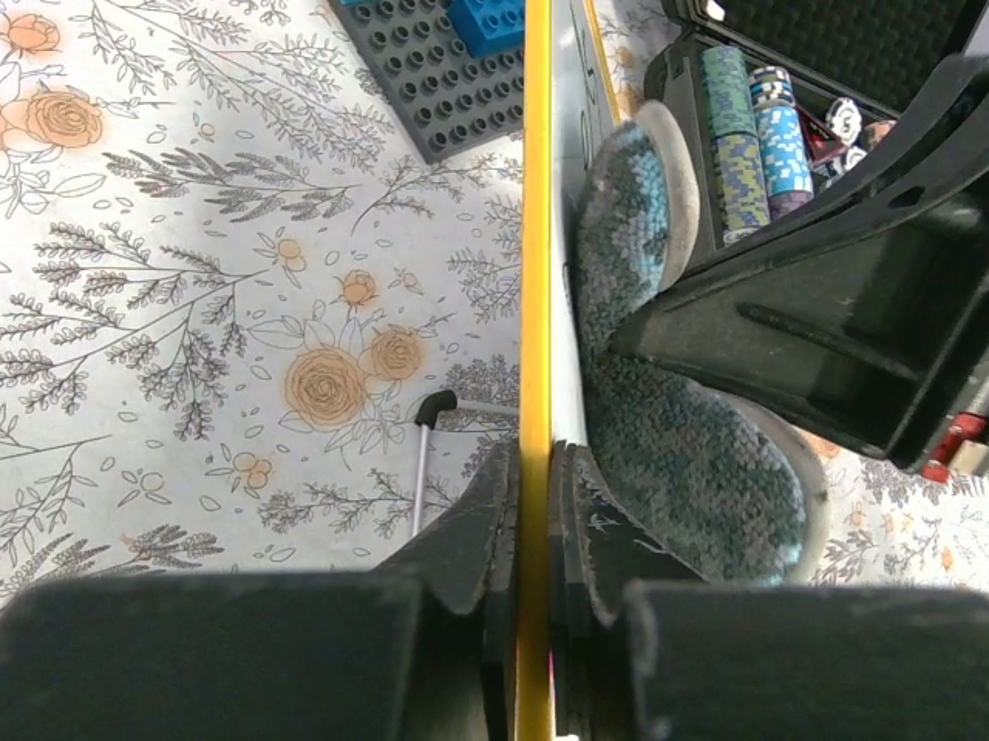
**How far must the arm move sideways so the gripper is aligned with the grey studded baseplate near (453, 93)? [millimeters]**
left by 59 millimeters

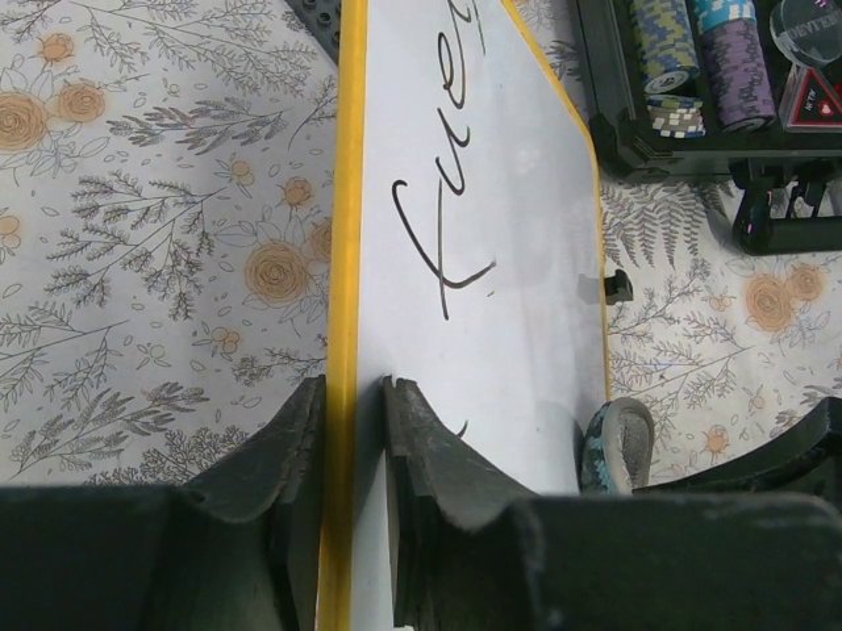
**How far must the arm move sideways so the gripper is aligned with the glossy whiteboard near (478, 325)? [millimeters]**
right by 40 millimeters

